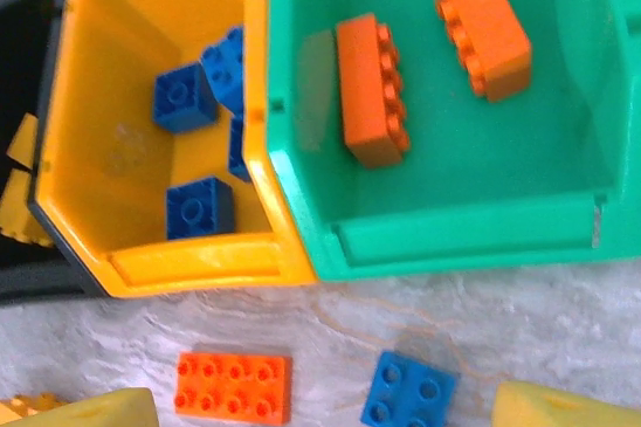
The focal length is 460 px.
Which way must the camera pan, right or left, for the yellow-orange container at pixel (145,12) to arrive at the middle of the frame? left
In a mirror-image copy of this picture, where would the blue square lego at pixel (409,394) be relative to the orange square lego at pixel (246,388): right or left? left
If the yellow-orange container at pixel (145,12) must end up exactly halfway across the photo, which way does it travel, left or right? right
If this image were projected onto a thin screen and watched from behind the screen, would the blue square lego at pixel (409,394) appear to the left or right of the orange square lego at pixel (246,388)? left
